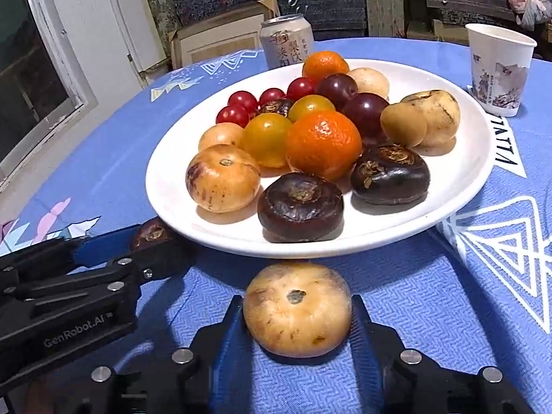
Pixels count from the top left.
> After the wrist spins the camera 180 degrees about its viewing axis, where does the paper cup appear, right or left?
left
> Which direction, right or left, would you tug the white plate at (x=458, y=173) to get it nearer the middle of the image?
left
> If this photo were rotated 180 degrees, would the tan round fruit at (x=297, y=308) end up to the left or right of the paper cup?
right
